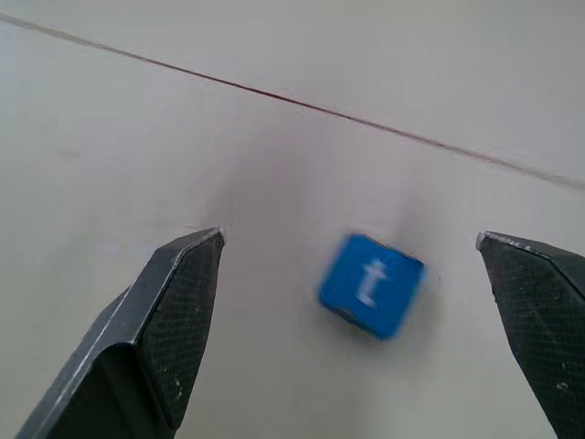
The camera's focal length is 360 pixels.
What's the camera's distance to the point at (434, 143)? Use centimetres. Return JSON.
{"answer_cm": 17.5}
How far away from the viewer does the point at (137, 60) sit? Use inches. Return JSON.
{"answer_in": 8.0}
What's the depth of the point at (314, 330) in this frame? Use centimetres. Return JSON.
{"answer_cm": 12.1}
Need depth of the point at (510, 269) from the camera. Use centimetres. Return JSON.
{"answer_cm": 8.6}
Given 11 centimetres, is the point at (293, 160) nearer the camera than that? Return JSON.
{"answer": false}
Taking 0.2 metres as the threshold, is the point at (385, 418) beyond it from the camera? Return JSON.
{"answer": false}
